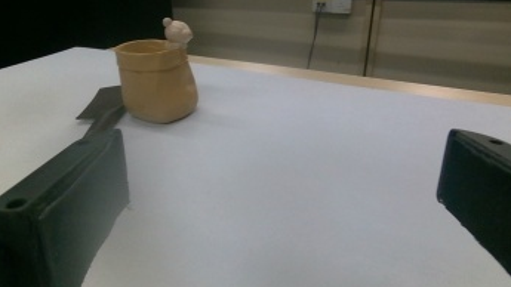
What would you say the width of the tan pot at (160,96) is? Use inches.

3in

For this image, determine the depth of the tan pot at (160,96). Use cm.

34cm

